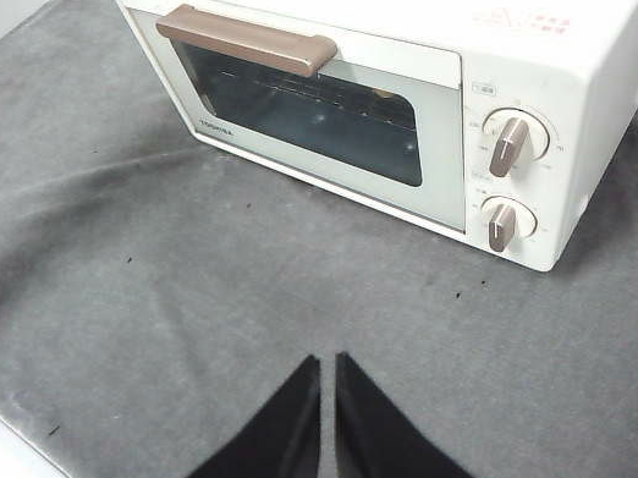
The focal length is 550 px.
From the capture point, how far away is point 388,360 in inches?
15.94

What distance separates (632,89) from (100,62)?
0.61 m

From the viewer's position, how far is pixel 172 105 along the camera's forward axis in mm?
636

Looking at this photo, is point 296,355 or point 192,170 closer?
point 296,355

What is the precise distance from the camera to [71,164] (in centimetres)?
61.3

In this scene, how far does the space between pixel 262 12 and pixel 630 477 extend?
36.5 centimetres

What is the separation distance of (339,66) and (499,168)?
0.400 ft

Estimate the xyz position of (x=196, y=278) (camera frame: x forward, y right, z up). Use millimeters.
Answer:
(486, -108, -35)

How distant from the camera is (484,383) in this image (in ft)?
1.25

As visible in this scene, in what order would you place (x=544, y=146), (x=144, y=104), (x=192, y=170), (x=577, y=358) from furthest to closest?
(x=144, y=104)
(x=192, y=170)
(x=577, y=358)
(x=544, y=146)

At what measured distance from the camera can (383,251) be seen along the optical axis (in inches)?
18.12

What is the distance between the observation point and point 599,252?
417mm

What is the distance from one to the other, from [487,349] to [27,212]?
18.76 inches

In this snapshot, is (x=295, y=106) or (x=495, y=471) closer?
(x=495, y=471)

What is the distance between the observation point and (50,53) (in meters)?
0.76

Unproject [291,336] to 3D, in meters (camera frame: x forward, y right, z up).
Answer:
(0.434, -0.022, -0.077)

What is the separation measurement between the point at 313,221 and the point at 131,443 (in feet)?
0.75

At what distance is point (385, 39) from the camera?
0.31m

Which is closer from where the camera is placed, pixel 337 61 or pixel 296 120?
pixel 337 61

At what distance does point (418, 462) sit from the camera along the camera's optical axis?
0.255 ft

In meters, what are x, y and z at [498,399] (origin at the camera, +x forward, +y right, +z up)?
(0.372, 0.121, -0.108)

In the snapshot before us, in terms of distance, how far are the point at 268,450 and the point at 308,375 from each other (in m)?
0.03

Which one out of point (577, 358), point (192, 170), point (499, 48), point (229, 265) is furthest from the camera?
point (192, 170)
